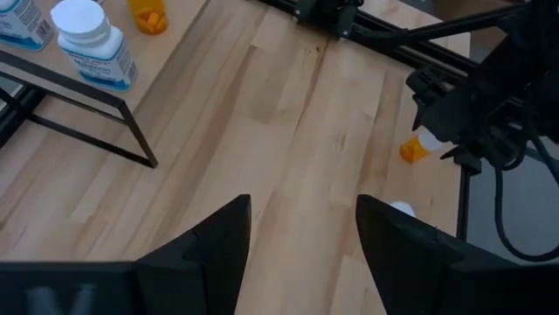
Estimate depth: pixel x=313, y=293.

roughly 0.421 meters

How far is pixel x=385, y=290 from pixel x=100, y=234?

roughly 0.419 meters

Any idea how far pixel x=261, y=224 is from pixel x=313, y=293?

roughly 0.128 meters

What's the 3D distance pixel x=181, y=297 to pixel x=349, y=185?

roughly 0.468 meters

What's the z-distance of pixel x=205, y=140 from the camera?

roughly 0.467 meters

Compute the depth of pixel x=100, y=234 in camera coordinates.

roughly 0.388 meters

